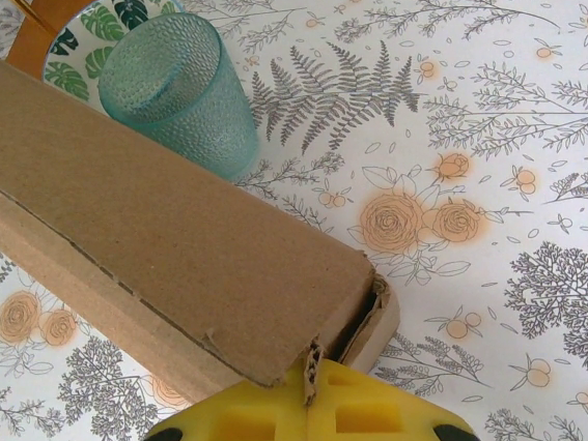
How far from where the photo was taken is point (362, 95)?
1.001 ft

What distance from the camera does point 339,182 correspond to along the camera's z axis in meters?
0.286

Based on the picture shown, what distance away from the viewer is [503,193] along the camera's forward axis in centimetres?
25.6

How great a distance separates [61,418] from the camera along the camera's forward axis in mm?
277

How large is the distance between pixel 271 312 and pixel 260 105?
0.259 metres

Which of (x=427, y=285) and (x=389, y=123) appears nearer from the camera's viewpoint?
(x=427, y=285)

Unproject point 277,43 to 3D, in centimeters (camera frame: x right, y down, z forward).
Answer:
(-1.4, -14.8, 34.2)

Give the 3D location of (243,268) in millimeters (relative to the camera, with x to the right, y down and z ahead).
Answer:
(-13, 12, 102)

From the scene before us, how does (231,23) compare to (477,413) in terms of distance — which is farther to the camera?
(231,23)

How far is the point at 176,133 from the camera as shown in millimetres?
226

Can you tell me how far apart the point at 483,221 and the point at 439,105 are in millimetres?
91

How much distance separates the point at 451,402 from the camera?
0.224 metres

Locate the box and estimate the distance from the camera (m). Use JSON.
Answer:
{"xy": [144, 240], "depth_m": 0.109}

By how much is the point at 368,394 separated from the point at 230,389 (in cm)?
2.6

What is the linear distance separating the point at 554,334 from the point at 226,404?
22.1cm

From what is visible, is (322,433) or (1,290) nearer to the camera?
(322,433)

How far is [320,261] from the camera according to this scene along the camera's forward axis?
0.105 m

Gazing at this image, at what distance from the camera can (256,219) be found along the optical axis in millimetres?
113
